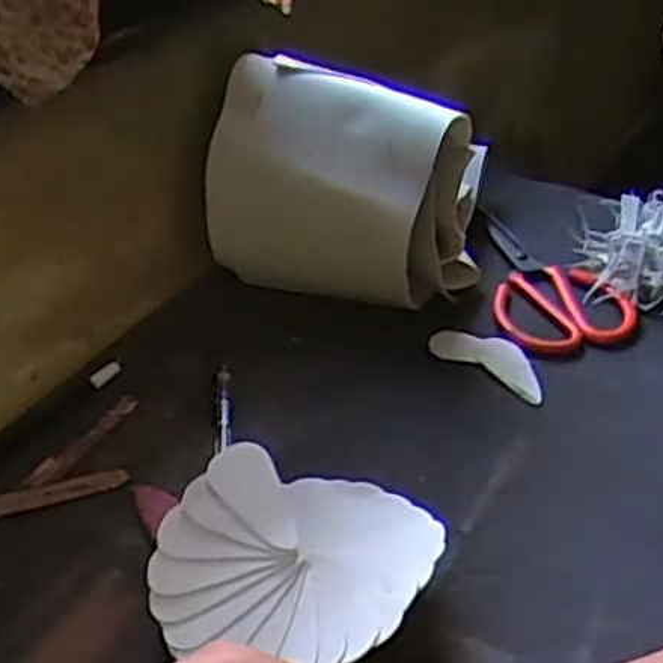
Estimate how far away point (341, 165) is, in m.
0.626
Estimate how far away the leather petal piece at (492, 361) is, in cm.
63.9
